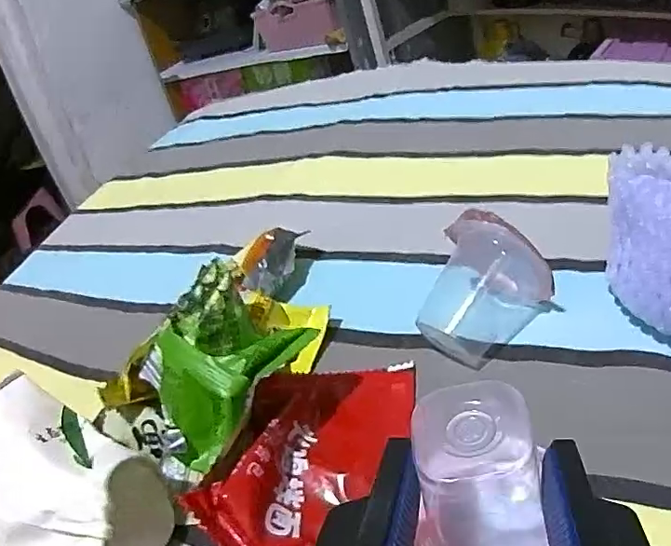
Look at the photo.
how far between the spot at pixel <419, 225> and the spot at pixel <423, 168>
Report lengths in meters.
0.062 m

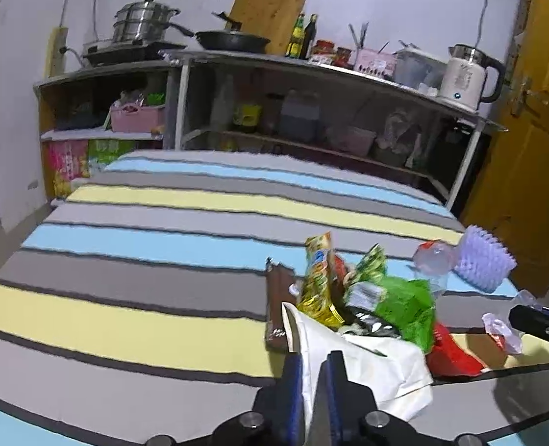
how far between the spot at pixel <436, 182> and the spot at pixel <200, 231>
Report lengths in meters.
1.118 m

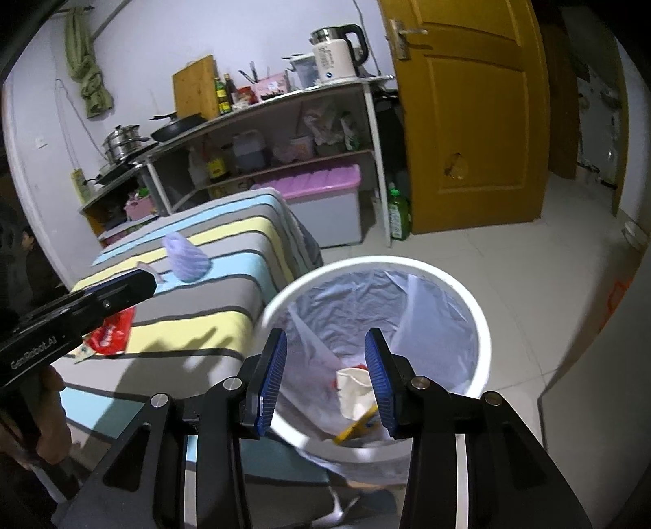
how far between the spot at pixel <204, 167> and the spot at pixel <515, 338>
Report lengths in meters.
1.609 m

